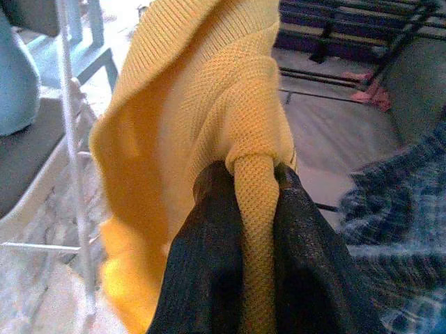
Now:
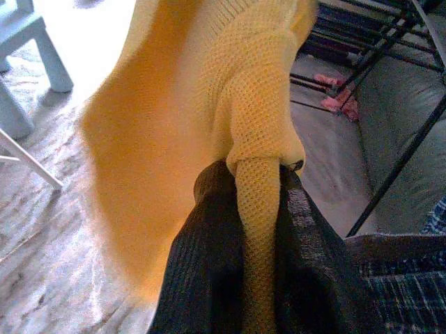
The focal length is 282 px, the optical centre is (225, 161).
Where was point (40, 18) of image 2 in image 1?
[109, 49]
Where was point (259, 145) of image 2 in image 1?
moved
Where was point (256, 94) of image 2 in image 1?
moved
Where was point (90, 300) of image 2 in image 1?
hidden
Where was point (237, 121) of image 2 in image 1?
moved
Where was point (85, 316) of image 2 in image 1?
hidden
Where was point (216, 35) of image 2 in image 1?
moved
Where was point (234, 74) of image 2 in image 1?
moved
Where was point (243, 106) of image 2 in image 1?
moved
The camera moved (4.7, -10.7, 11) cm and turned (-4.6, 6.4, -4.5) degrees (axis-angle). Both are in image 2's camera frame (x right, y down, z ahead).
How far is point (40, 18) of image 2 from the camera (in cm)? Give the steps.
In image 1: (109, 49)
Lens distortion: small
Without the rotation = (109, 49) rotated by (4.6, -6.4, 4.5) degrees = (76, 4)
Disparity in x = 76 - 40 = 36 px
Pixels from centre = 76 - 225 = -149 px
Depth = (focal length * move right - pixels from centre * move ahead) / disparity = (282 * 4.7 - (-149) * 11) / 36 = (1325.4 - (-1639)) / 36 = 2964.4 / 36 = 82.3 cm
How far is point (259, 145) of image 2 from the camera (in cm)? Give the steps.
In image 1: it moved, so can't triangulate
Depth ~ 6.5 cm
